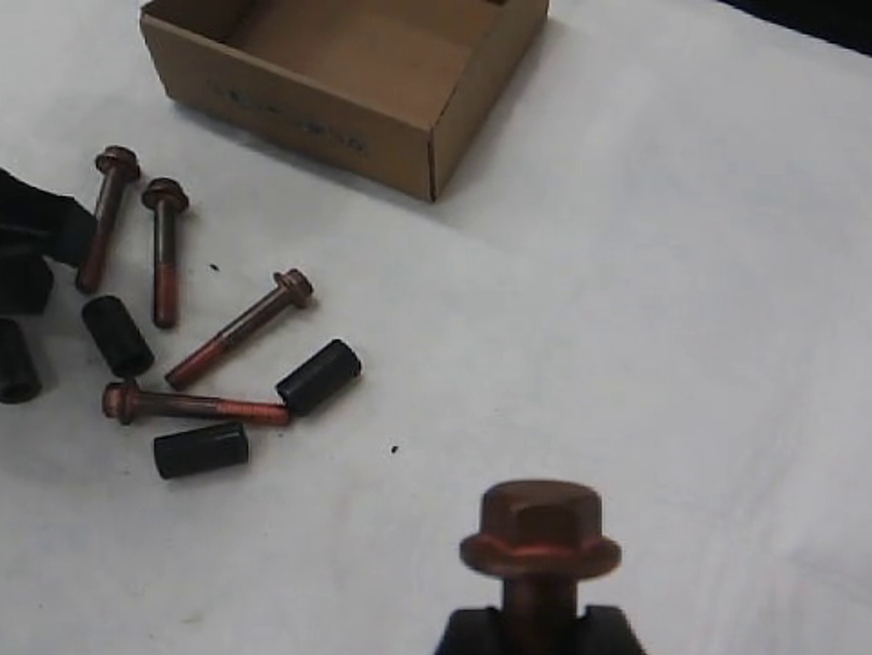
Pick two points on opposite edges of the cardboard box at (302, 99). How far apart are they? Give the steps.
Physical span ≈ 16.0 cm
Endpoints: (173, 99), (495, 99)
Span in the image = 495 - 173 = 322 px
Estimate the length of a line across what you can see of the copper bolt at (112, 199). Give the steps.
Physical span ≈ 7.0 cm
Endpoints: (97, 289), (121, 148)
Span in the image = √((121 - 97)² + (289 - 148)²) = 143 px
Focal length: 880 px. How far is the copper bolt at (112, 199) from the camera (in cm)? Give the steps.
Distance = focal length × physical span / span in the image = 880 × 7.0 / 143 = 43.1 cm
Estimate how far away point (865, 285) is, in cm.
43.2
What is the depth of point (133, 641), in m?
0.341
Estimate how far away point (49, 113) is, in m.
0.439
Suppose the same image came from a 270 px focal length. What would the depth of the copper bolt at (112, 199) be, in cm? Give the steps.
Distance = focal length × physical span / span in the image = 270 × 7.0 / 143 = 13.2 cm
